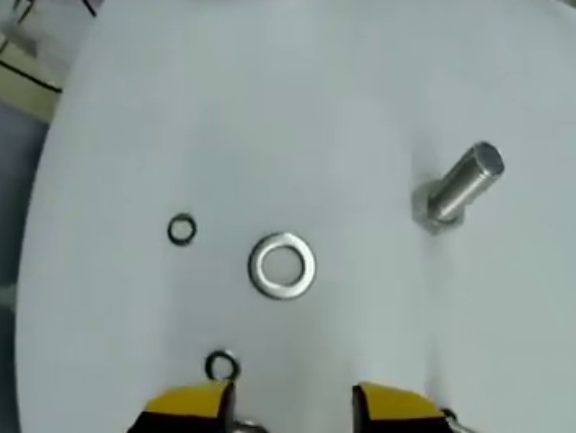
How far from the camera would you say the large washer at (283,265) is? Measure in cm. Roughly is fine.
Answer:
About 18 cm
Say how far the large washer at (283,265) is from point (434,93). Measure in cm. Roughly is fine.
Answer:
About 16 cm
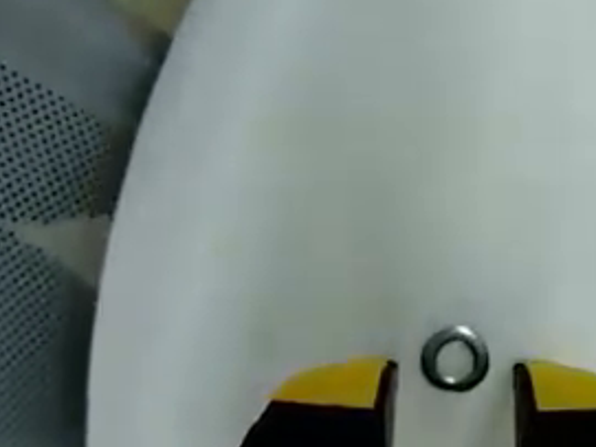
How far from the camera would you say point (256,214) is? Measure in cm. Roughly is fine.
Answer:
About 15 cm
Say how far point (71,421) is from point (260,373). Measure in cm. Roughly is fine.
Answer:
About 9 cm
